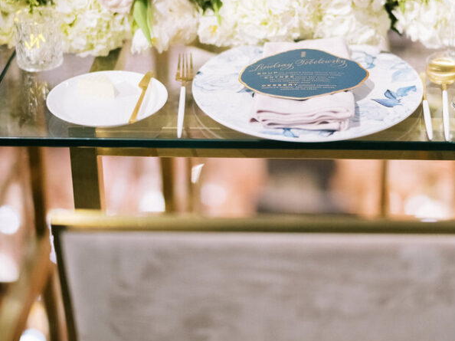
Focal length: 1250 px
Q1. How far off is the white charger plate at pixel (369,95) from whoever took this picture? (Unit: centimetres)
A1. That's 172 centimetres.

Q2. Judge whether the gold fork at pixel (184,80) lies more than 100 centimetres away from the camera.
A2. Yes.

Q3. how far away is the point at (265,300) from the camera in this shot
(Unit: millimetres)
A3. It's 1452 millimetres away.

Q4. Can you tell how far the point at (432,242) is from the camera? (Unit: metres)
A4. It's roughly 1.41 metres from the lens.

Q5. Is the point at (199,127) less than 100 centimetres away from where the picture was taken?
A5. No.

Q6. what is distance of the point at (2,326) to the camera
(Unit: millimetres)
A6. About 2173 millimetres.

